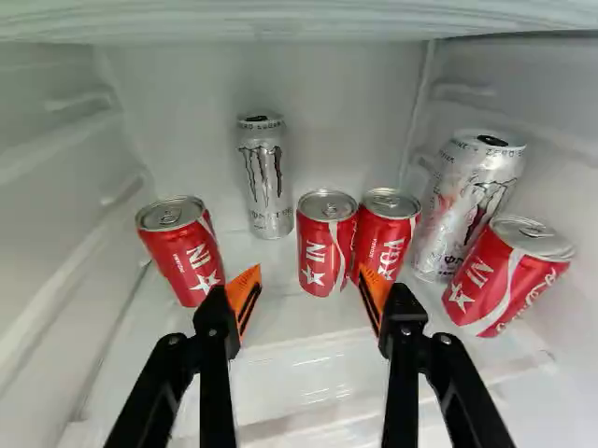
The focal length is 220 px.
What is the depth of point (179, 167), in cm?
29.7
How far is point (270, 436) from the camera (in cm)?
15.5
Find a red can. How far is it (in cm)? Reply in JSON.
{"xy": [175, 229], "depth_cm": 17.7}
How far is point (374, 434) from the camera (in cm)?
15.6
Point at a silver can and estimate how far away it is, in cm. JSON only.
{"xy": [478, 167], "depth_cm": 17.5}
